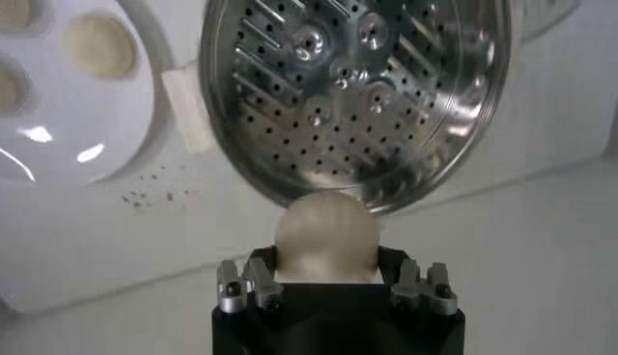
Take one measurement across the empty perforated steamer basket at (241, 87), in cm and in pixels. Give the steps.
Real span ~ 29.6 cm
Edges: (207, 107), (496, 107)
Apparent span = 496 - 207 = 289 px
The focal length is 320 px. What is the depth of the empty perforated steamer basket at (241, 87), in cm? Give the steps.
Depth = focal length * real span / apparent span = 320 * 29.6 / 289 = 32.8 cm
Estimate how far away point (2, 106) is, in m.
0.425
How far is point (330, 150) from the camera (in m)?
0.401
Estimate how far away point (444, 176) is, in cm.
35.3
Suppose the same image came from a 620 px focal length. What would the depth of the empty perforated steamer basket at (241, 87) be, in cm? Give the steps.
Depth = focal length * real span / apparent span = 620 * 29.6 / 289 = 63.5 cm
